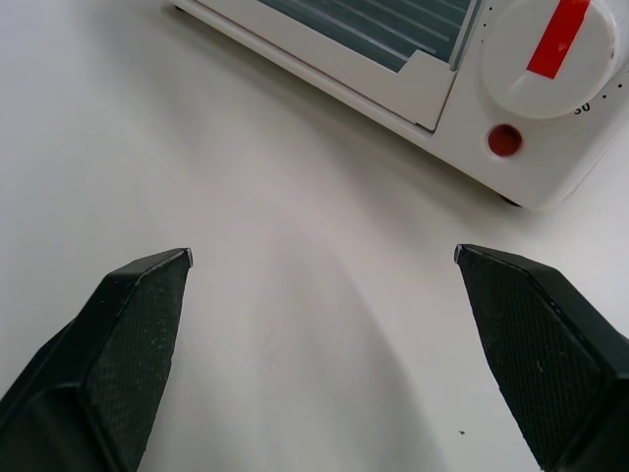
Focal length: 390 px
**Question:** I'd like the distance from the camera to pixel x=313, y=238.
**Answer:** 16.1 centimeters

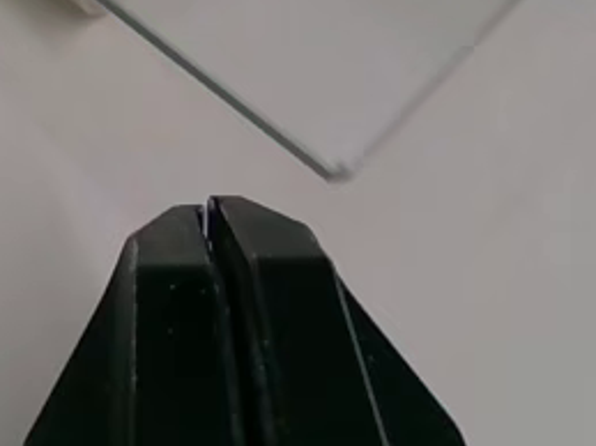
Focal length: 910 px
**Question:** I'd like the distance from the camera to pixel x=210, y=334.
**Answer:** 6.8 centimeters

